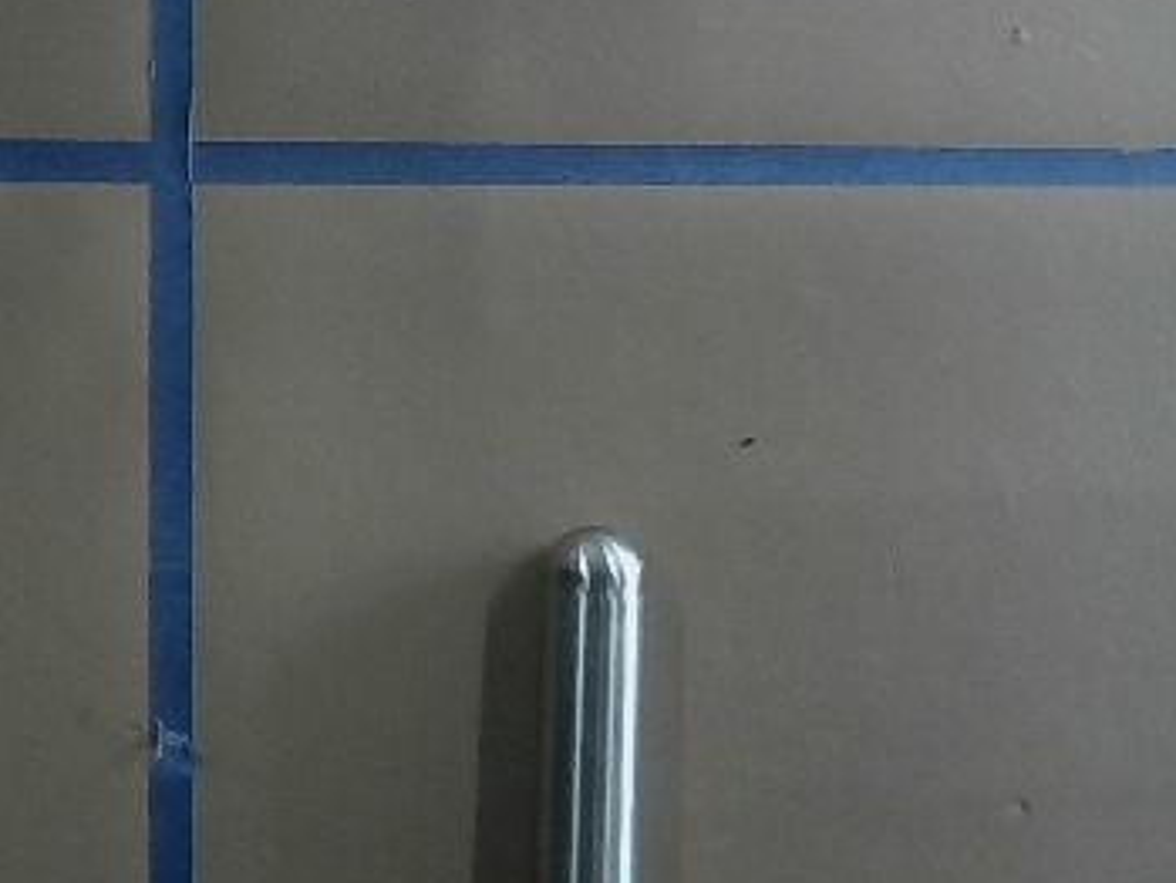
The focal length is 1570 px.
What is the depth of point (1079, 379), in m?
0.390
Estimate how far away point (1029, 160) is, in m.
0.389
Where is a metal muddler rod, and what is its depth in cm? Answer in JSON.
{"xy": [591, 712], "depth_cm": 35.7}
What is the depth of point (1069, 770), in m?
0.388
